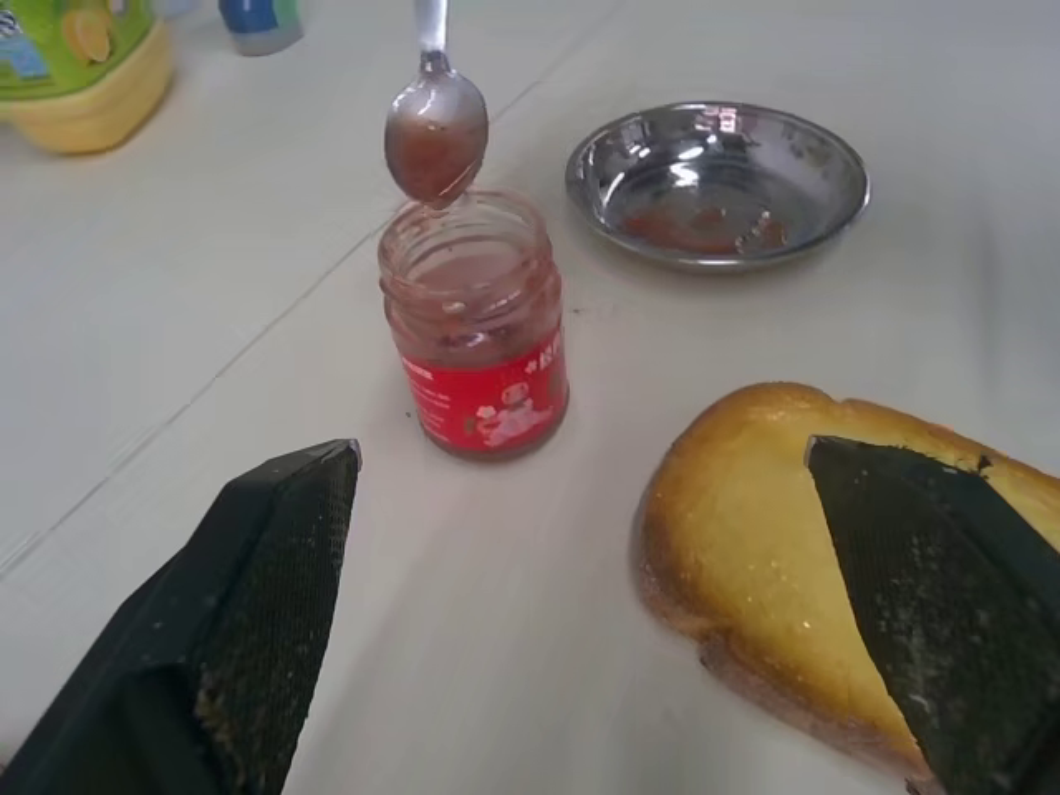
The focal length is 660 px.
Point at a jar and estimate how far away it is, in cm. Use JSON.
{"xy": [505, 305], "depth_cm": 18.8}
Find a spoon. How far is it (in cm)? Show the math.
Position in the image: (436, 133)
Edges: (399, 94), (485, 114)
Span in the image = sqrt((485 - 399)^2 + (114 - 94)^2) = 88 px
Actual span ≈ 2.3 cm
Depth = focal length * actual span / span in the image = 660 * 2.3 / 88 = 17.2 cm
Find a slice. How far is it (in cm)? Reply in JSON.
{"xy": [737, 558], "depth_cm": 18.5}
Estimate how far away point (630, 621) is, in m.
0.195
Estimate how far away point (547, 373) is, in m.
0.214
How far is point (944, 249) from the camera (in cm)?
29.5
